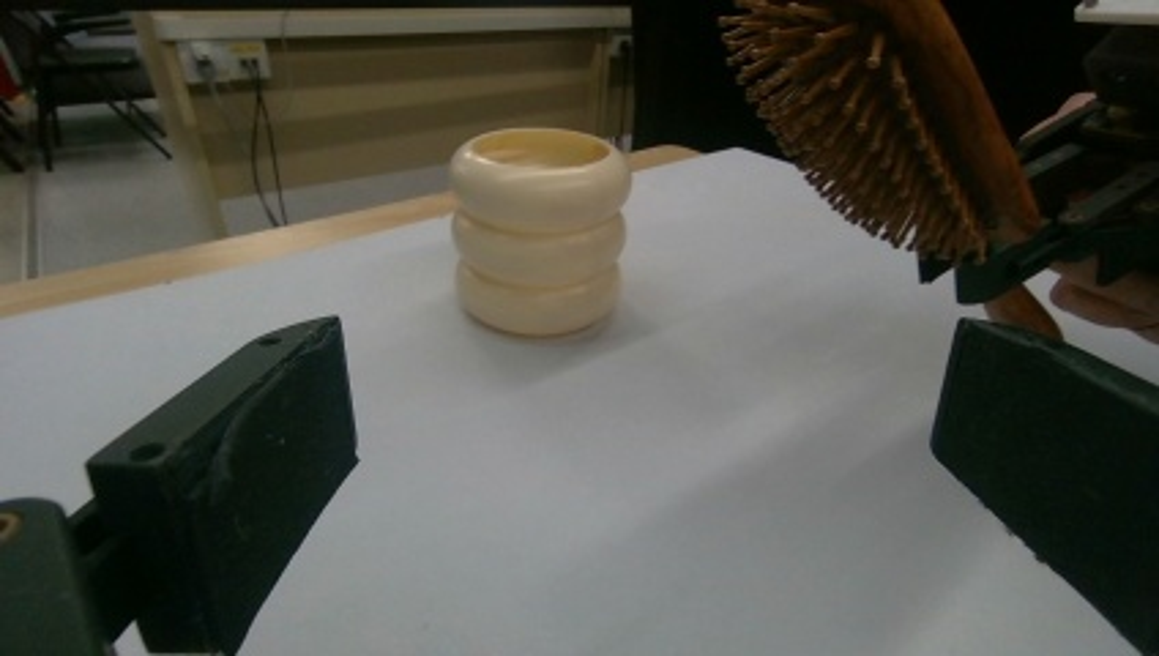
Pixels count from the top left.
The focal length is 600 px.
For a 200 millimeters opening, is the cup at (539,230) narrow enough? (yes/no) Yes.
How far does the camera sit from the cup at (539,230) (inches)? 12.2 inches.
